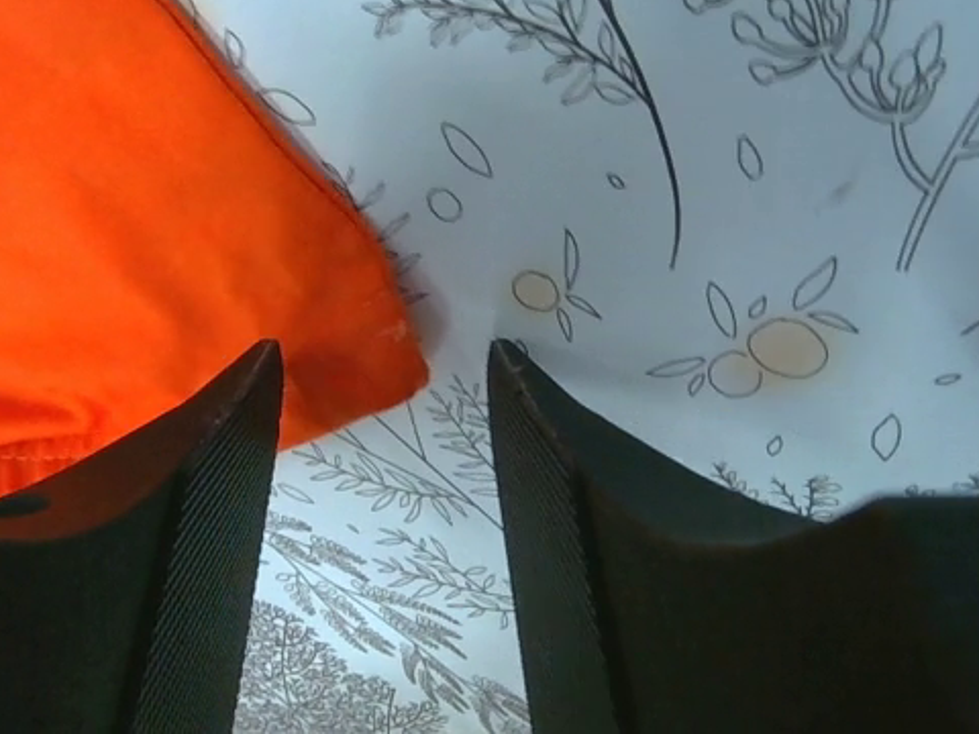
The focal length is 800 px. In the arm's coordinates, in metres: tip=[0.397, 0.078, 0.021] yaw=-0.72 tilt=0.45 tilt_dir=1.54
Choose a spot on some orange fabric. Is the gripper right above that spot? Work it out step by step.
Orange fabric: at (25, 215)
Spot straight below the gripper: (392, 338)
Offset right in the picture ≈ -0.075 m
Offset up in the picture ≈ 0.018 m
Picture right, in the arm's axes = (cos(yaw), sin(yaw)) = (cos(-0.72), sin(-0.72)) = (0.752, -0.659)
Picture up, in the arm's axes = (-sin(yaw), cos(yaw)) = (0.659, 0.752)
Move = offset right × picture right + offset up × picture up = -0.075 × (0.752, -0.659) + 0.018 × (0.659, 0.752) = (-0.045, 0.063) m
New position = tip + move = (0.397, 0.078) + (-0.045, 0.063) = (0.352, 0.141) m
Distance to move = √((-0.045)² + 0.063²) = 0.077 m
Lined up (within 0.02 m)? 0.077 ≥ 0.02, so no
